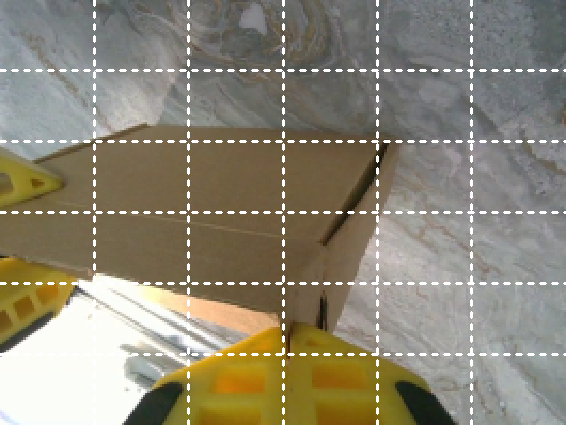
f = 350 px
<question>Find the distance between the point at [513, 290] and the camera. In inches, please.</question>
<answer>Approximately 9.6 inches.</answer>
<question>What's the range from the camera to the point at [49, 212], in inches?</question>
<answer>Approximately 5.5 inches.</answer>
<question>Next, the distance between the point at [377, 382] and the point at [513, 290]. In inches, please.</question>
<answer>Approximately 9.2 inches.</answer>
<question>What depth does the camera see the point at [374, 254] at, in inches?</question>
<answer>Approximately 10.7 inches.</answer>
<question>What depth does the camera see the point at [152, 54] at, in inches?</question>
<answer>Approximately 10.8 inches.</answer>
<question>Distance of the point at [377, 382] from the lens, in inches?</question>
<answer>Approximately 2.5 inches.</answer>
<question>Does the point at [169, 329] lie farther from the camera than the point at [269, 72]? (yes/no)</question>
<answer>Yes.</answer>
